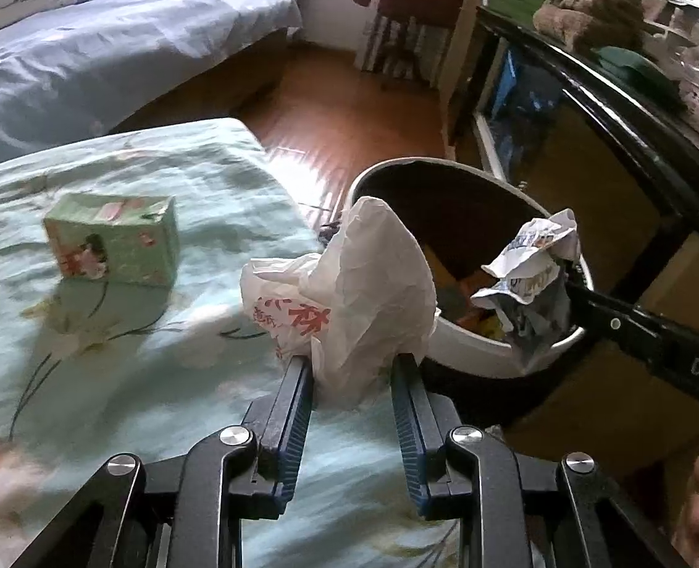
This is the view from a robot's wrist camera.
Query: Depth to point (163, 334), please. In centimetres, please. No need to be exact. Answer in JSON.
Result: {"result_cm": 20}
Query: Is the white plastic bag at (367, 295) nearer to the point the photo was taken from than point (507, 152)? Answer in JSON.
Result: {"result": true}
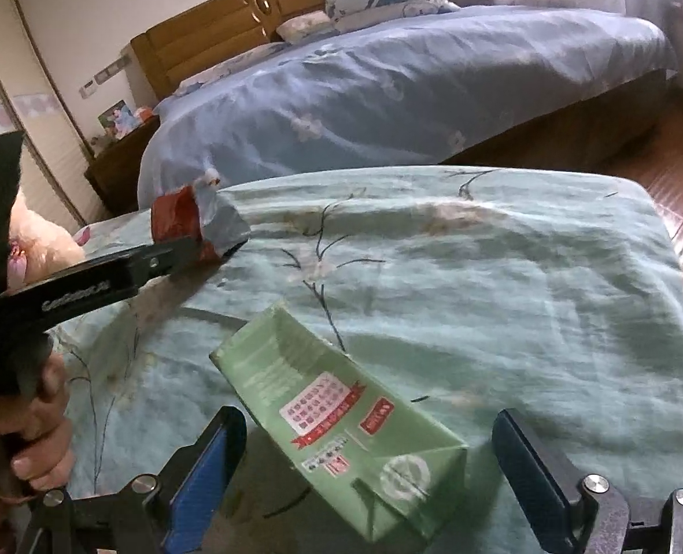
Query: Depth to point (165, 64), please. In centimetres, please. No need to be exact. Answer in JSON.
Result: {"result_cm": 174}
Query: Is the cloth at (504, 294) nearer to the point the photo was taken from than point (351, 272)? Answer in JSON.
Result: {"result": true}
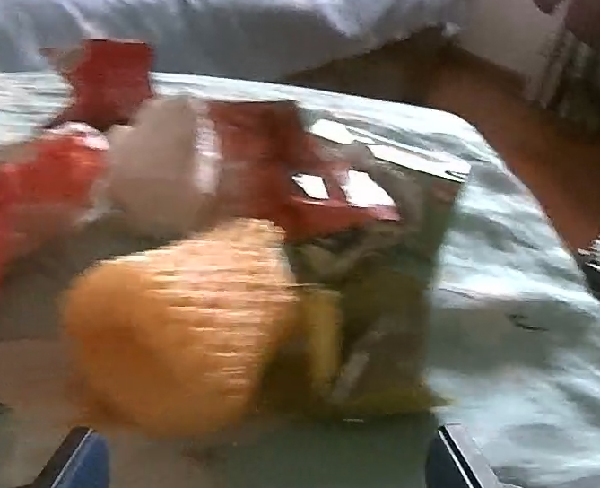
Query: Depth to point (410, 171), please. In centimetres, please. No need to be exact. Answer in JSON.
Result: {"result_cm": 28}
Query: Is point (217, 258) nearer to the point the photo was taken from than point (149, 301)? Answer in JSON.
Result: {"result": false}
